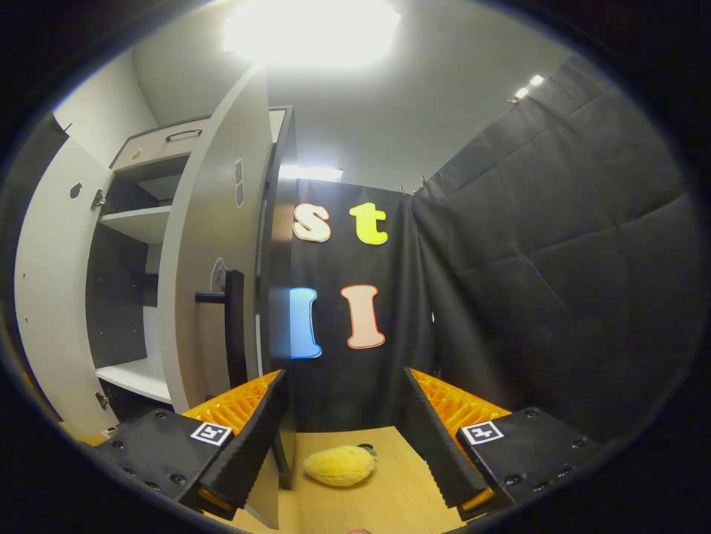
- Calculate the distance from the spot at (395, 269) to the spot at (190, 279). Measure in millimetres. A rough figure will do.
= 1002
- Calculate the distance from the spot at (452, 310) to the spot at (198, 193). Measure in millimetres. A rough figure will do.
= 942
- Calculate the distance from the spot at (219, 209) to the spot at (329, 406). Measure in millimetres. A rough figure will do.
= 953
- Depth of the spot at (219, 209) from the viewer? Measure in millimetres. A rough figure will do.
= 201
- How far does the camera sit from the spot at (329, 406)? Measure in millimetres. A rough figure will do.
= 820
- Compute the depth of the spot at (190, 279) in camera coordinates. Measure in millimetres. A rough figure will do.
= 147
